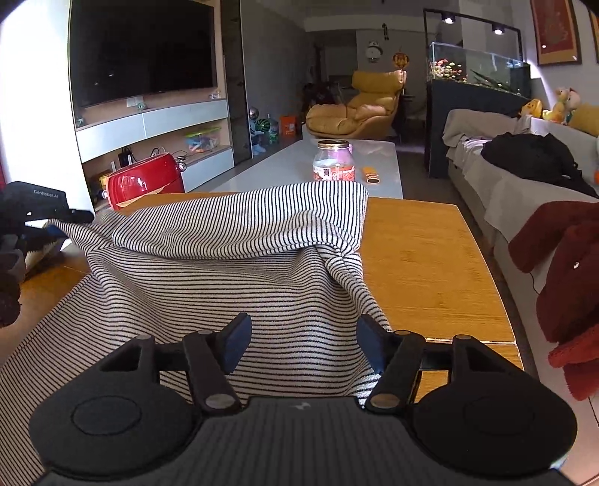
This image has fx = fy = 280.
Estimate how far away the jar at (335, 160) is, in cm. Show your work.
True size ≈ 11.2 cm
Endpoints: (313, 160), (353, 160)
Apparent size = 353 - 313 = 40 px
Depth = focal length × true size / apparent size = 280 × 11.2 / 40 = 78.4 cm
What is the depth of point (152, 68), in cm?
158.7
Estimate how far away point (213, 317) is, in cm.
19.6
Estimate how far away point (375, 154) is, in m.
1.241
